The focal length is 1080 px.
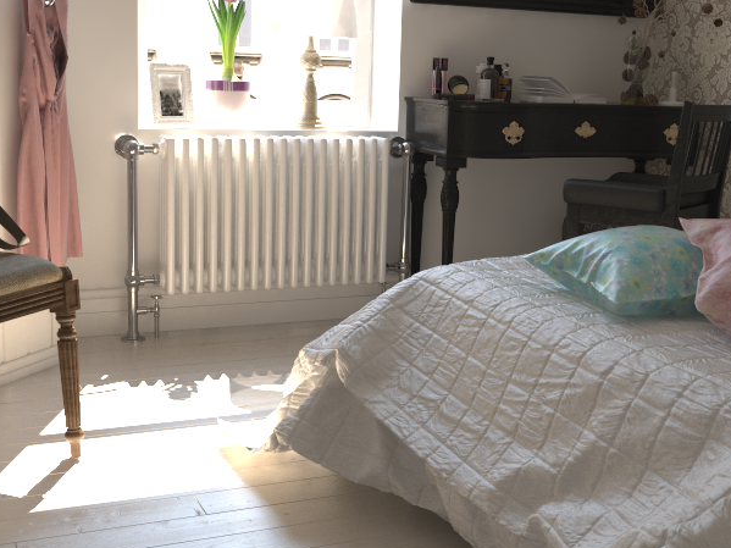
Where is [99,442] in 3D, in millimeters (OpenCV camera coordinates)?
(-645, 408, 2666)

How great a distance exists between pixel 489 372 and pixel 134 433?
3.73 feet

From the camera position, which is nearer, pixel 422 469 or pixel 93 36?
pixel 422 469

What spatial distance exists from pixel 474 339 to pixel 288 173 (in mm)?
1813

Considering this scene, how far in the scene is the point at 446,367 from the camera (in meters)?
2.09

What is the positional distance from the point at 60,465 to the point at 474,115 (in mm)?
1836

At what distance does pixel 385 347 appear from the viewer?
2241mm

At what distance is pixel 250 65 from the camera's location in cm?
397

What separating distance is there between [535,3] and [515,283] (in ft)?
7.24

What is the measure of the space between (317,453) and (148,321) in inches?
64.3

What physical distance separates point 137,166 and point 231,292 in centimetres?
55

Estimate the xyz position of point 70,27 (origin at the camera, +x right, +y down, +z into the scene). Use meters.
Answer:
(-0.94, -0.79, 3.47)

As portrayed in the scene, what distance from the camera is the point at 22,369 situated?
3180 mm

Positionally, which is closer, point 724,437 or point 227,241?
point 724,437

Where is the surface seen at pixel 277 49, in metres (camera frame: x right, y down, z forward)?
(-0.33, -0.84, 4.00)

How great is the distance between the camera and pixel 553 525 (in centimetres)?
160

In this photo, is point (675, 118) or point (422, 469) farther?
point (675, 118)

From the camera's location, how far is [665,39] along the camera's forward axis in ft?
13.9

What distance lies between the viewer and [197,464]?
2535 mm

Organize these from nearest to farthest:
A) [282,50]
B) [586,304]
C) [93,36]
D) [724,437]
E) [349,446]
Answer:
[724,437] < [586,304] < [349,446] < [93,36] < [282,50]

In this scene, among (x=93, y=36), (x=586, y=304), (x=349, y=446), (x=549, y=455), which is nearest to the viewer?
(x=549, y=455)

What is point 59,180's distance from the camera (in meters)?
3.15

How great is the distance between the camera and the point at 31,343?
323cm
